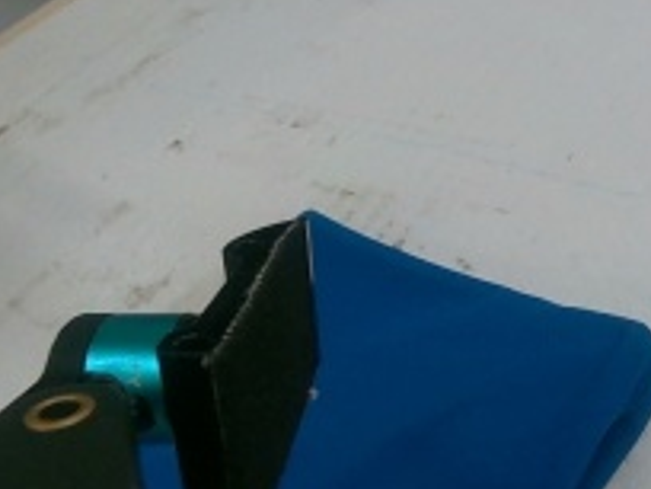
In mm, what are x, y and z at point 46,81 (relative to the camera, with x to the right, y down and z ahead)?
(-199, -118, 550)

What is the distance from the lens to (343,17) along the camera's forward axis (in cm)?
45.3

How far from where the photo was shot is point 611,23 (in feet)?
1.11

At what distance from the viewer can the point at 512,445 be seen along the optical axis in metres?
0.20

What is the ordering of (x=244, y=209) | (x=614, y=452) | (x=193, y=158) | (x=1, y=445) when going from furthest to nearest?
(x=193, y=158) → (x=244, y=209) → (x=614, y=452) → (x=1, y=445)

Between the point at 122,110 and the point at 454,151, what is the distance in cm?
24.5

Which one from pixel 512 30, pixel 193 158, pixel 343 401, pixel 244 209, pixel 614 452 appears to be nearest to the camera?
pixel 614 452

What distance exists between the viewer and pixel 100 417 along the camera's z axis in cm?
7.0

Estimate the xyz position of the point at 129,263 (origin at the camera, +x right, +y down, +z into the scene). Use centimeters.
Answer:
(-9.0, 0.9, 34.7)

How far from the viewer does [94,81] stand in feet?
1.70

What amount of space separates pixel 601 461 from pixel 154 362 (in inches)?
5.95

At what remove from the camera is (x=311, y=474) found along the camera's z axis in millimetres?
222

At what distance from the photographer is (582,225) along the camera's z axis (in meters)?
0.25

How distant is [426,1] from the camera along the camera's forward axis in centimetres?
42.7

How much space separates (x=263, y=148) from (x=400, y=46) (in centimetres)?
10.1

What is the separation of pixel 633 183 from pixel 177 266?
203 mm

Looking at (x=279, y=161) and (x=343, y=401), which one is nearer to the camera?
(x=343, y=401)

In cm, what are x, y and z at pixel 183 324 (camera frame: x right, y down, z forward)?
(-1.6, 0.9, 8.4)

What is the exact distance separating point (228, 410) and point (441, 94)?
0.981 feet

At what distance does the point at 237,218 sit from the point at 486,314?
0.14m

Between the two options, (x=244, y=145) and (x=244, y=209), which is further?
(x=244, y=145)

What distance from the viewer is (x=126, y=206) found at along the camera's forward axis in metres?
0.39

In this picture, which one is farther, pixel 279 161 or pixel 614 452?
pixel 279 161
